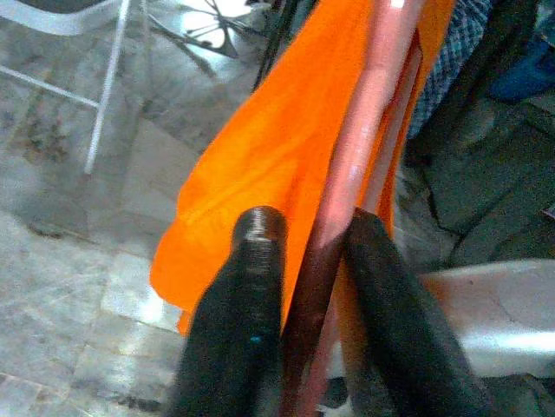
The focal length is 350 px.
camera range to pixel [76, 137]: 1.01 m
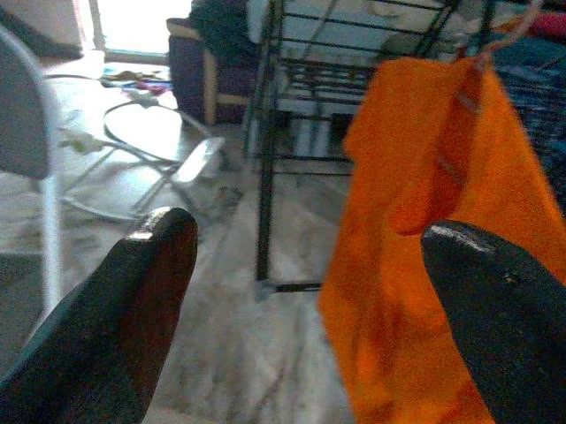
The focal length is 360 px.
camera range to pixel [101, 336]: 0.06 m
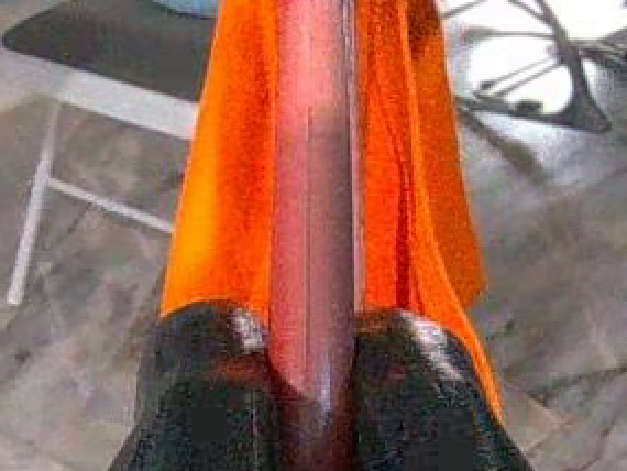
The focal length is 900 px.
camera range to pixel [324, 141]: 0.10 m
